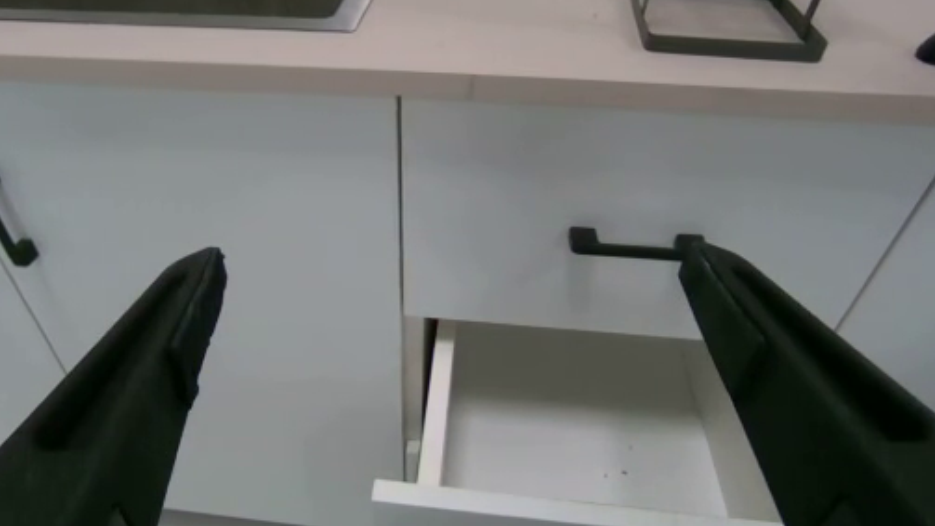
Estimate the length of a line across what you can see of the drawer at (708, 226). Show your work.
Real size: about 36.1 cm
Opposite edges: (403, 211), (893, 236)
Apparent size = sqrt((893 - 403)^2 + (236 - 211)^2) = 491 px
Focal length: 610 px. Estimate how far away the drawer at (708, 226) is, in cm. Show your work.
Depth = focal length * real size / apparent size = 610 * 36.1 / 491 = 44.8 cm
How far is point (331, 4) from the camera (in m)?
0.478
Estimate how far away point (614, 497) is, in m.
0.599
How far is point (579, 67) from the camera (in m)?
0.383
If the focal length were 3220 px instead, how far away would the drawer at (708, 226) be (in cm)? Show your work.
Depth = focal length * real size / apparent size = 3220 * 36.1 / 491 = 236.7 cm
